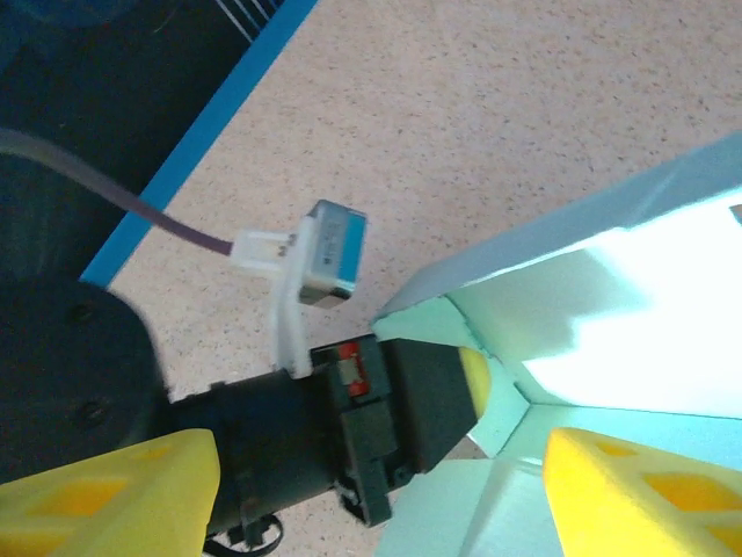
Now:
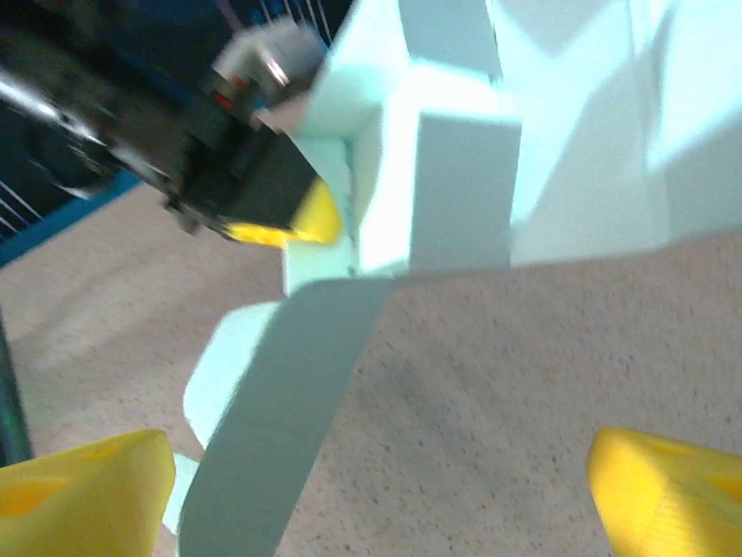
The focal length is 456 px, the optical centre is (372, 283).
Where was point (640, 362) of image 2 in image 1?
out of view
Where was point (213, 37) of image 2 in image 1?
[155, 23]
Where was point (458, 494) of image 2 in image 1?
out of view
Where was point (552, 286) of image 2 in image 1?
out of view
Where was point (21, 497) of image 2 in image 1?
on the gripper
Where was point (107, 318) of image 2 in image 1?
hidden
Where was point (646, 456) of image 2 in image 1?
on the gripper
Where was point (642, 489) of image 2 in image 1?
on the gripper
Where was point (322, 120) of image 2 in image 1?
moved
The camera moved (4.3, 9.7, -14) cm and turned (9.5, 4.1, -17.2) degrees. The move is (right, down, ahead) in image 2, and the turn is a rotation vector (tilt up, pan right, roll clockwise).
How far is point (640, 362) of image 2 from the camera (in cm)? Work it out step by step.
Same point in image 1: out of view, so can't triangulate
Depth by eye: about 35.6 cm
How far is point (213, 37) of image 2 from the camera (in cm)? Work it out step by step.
Same point in image 1: (155, 23)
Lens distortion: small
Corrected for the turn = (155, 23) rotated by (-9.5, -4.1, 17.2) degrees = (207, 56)
Parallax in y = 56 - 37 = 19 px
Pixels from centre = 56 - 283 = -227 px
Depth = (focal length * move down - pixels from centre * move ahead) / parallax = (456 * 9.7 - (-227) * (-14)) / 19 = (4423.2 - 3178) / 19 = 1245.2 / 19 = 65.5 cm
